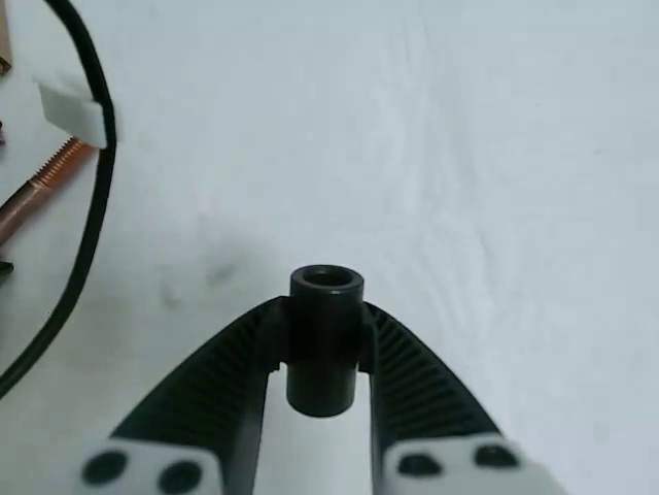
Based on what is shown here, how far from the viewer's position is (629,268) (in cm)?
17.3

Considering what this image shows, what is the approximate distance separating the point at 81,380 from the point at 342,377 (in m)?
0.109

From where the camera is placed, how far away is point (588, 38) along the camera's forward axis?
0.185 metres

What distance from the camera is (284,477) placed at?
0.169 metres

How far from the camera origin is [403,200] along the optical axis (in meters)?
0.181

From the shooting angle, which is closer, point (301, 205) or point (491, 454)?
point (491, 454)

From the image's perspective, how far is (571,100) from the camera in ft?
0.596

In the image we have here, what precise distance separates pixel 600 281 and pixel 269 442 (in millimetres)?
136

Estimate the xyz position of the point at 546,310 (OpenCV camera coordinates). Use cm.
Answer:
(7.7, 2.3, 17.3)

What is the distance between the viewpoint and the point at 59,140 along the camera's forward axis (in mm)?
191

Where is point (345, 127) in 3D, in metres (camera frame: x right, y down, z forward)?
(0.003, -0.048, 0.187)

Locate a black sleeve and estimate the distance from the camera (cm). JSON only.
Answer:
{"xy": [325, 304], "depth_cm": 12.2}

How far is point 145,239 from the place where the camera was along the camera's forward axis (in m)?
0.183

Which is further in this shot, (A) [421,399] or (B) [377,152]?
(B) [377,152]

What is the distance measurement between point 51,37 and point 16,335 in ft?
0.411

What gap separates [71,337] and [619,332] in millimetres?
205

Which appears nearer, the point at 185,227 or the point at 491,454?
the point at 491,454

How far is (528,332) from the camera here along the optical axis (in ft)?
0.565
